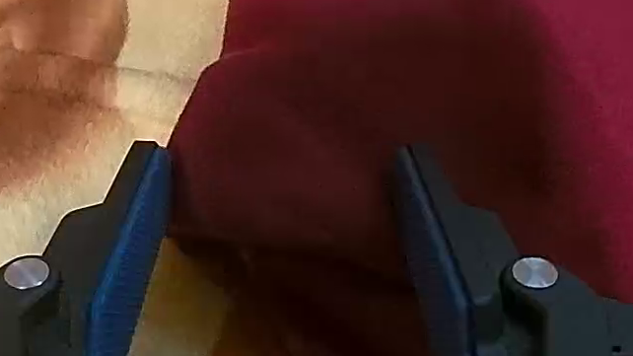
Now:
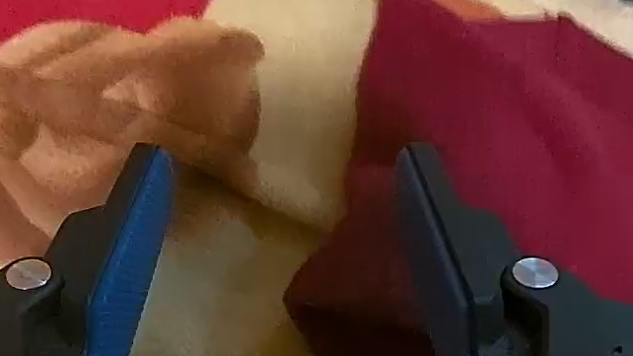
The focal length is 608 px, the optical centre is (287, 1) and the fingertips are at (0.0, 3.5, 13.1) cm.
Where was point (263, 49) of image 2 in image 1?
out of view
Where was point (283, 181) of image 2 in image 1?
[150, 81]
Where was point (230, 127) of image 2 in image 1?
[95, 42]
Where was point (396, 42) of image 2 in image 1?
out of view
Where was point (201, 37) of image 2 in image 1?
out of view
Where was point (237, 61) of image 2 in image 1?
out of view
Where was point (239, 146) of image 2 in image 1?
[104, 58]
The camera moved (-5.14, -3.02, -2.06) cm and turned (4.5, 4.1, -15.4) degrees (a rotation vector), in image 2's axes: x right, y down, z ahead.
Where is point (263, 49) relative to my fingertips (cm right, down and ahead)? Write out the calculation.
Same point in image 1: out of view, so can't triangulate
Depth by eye ~ 20.9 cm
Right of the camera = (x - centre x) * depth / focal length = (263 - 287) * 20.9 / 608 = -0.8 cm
Down from the camera = (y - centre y) * depth / focal length = (49 - 1) * 20.9 / 608 = 1.6 cm
From the fingertips = (right, down, depth) - fingertips = (-0.8, 1.6, 20.9) - (0.0, 3.5, 13.1) = (-0.8, -1.9, 7.8) cm
Between the fingers? no
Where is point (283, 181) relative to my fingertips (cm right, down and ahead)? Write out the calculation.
Same point in image 1: (150, 81)
Lens distortion: small
Without the rotation = (150, 81) rotated by (-4.5, -4.1, 15.4) degrees = (79, 85)
Parallax in x = 79 - 283 = -204 px
Pixels from centre = 79 - 287 = -208 px
Depth = (focal length * move right - pixels from centre * move ahead) / parallax = (608 * (-5.14) - (-208) * (-2.06)) / (-204) = (-3125.12 - 428.48) / (-204) = -3553.6 / (-204) = 17.4 cm
Right of the camera = (x - centre x) * depth / focal length = (283 - 287) * 17.4 / 608 = -0.1 cm
Down from the camera = (y - centre y) * depth / focal length = (181 - 1) * 17.4 / 608 = 5.2 cm
From the fingertips = (right, down, depth) - fingertips = (-0.1, 5.2, 17.4) - (0.0, 3.5, 13.1) = (-0.1, 1.7, 4.3) cm
Between the fingers? no
